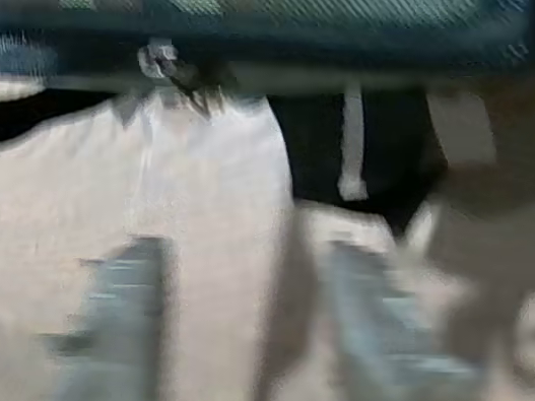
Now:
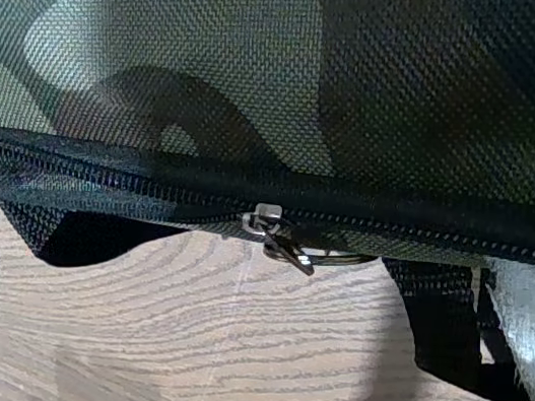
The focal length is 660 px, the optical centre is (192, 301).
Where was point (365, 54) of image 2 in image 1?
out of view
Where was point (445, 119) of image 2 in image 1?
out of view
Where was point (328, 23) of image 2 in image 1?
out of view
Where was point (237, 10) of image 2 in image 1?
out of view
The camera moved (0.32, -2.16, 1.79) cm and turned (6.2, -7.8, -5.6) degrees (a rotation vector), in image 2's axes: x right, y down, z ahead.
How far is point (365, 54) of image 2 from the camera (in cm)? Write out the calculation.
In image 1: out of view, so can't triangulate
Depth by eye ≈ 11.3 cm
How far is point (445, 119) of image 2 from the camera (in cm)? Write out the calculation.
In image 1: out of view, so can't triangulate
Depth by eye ≈ 11.0 cm
